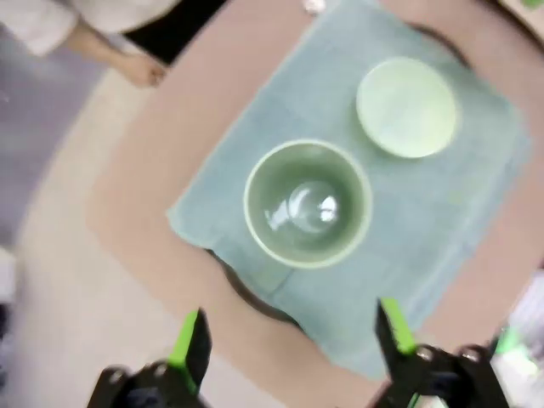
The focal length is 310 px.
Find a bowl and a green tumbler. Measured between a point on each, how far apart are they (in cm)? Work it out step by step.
Bowl: pixel (407, 105), depth ≈ 30.3 cm
Green tumbler: pixel (308, 205), depth ≈ 36.3 cm
Gap across the image ≈ 15.1 cm
Depth gap = 36.3 − 30.3 = 6.0 cm
Total distance = √(gap across the image² + depth gap²) = √(15.1² + 6.0²) = 16.2 cm
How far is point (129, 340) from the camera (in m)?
1.355
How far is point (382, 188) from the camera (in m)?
0.353
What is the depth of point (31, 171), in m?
1.491
